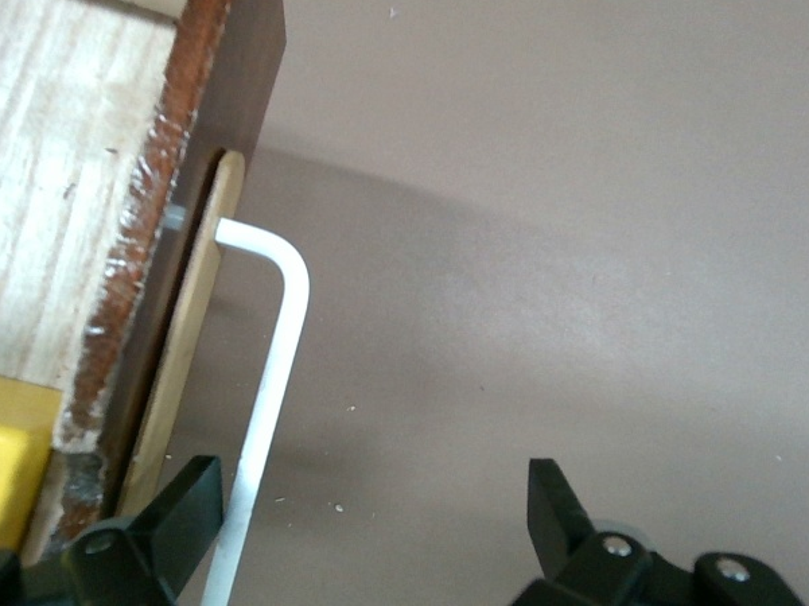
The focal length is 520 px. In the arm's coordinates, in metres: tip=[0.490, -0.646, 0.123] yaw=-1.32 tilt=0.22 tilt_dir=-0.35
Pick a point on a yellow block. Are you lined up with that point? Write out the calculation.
Yellow block: pixel (14, 411)
Where the gripper would land: (361, 422)
Gap right in the image ≈ -0.098 m
Gap up in the image ≈ 0.028 m
Image right, in the arm's axes = (cos(yaw), sin(yaw)) = (cos(-1.32), sin(-1.32)) = (0.248, -0.969)
Image up, in the arm's axes = (-sin(yaw), cos(yaw)) = (0.969, 0.248)
Move = gap right · image right + gap up · image up = -0.098 · (0.248, -0.969) + 0.028 · (0.969, 0.248) = (0.003, 0.102) m
Target = tip + move = (0.490, -0.646) + (0.003, 0.102) = (0.493, -0.544) m
Distance to move = √(0.003² + 0.102²) = 0.102 m
Lined up (within 0.02 m)? 0.102 ≥ 0.02, so no
